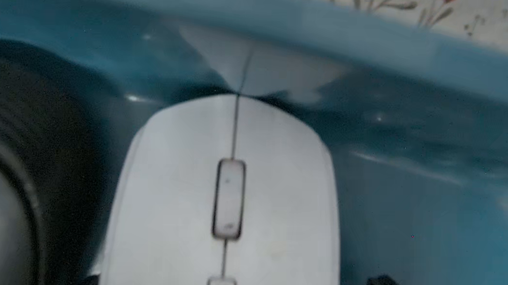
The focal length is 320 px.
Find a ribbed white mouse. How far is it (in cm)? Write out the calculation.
Pixel: (218, 283)
Edges: (104, 248), (338, 251)
Size in pixels = sqrt((338 - 104)**2 + (251 - 248)**2) = 234 px
True size ~ 5.4 cm
Depth = focal length * true size / size in pixels = 320 * 5.4 / 234 = 7.4 cm
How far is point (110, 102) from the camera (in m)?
0.094
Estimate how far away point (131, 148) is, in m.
0.081
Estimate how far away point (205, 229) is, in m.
0.074
